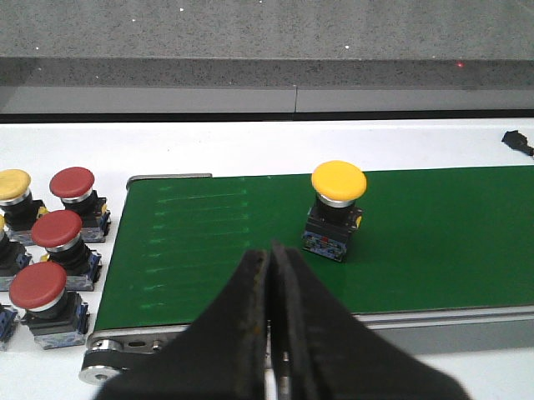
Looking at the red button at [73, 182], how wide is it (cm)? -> I'd estimate 3.7 cm.
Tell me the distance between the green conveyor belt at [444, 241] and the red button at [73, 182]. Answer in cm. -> Estimated: 32.6 cm.
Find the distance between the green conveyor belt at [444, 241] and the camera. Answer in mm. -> Depth: 339 mm.
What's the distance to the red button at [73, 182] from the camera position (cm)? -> That's 37.2 cm.
